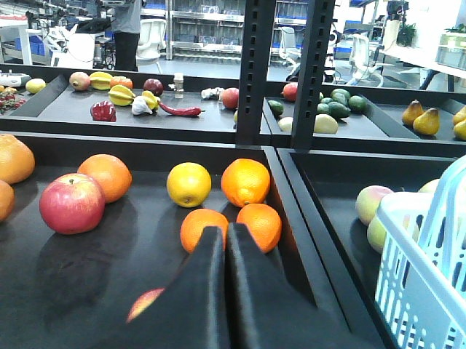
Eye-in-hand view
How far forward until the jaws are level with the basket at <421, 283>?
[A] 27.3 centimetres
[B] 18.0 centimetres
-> [B]
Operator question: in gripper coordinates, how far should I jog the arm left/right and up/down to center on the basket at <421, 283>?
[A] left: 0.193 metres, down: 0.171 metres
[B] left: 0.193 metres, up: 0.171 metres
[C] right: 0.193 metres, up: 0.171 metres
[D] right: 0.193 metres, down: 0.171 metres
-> [D]
